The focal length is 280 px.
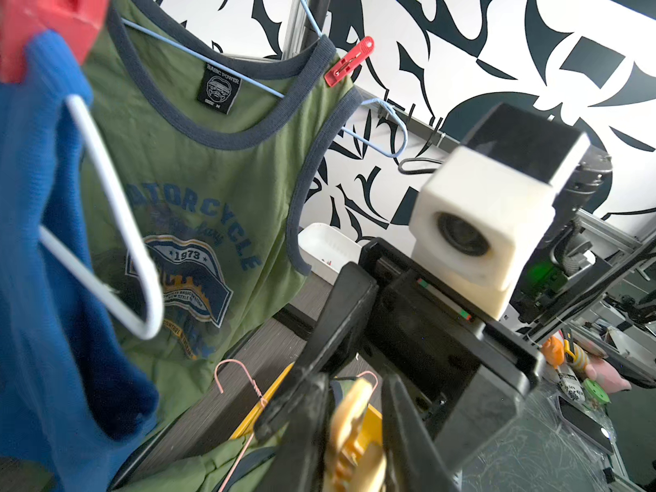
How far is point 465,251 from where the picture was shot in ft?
0.266

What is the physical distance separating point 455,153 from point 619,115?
777 mm

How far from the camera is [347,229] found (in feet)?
3.131

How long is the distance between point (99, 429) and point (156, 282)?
138 millimetres

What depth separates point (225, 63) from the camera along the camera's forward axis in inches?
11.43

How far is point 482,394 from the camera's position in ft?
0.339

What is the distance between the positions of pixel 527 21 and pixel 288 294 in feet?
2.355

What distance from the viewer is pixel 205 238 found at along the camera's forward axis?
386mm

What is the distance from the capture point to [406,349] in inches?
5.58

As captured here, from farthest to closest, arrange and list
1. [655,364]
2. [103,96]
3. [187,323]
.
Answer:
[655,364], [187,323], [103,96]

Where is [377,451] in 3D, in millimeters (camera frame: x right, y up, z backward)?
(13, -50, -73)

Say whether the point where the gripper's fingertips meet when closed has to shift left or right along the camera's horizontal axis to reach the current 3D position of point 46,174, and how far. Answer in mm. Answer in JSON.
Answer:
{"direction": "left", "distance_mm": 98}

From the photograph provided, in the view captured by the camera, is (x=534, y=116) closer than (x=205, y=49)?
Yes

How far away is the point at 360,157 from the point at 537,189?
797 millimetres

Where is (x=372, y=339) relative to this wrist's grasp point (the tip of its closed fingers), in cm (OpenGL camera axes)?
(1.8, -0.3, -6.4)

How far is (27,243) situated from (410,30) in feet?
2.576

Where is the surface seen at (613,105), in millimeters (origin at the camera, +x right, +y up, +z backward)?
(612, 280, -527)

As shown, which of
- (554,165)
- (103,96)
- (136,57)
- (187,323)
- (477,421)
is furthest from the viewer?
(187,323)

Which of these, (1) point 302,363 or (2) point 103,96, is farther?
(2) point 103,96

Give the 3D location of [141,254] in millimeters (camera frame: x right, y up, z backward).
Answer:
(-52, -2, -82)

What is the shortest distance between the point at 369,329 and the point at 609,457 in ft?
3.313

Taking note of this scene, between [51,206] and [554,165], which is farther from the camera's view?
[51,206]

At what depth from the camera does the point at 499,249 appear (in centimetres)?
6.9

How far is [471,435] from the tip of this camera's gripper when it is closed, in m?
0.048

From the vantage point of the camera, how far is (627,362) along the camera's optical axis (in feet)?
3.277

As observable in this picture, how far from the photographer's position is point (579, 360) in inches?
31.99

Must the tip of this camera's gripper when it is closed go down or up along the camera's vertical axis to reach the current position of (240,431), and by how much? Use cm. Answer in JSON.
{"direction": "down", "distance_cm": 21.6}
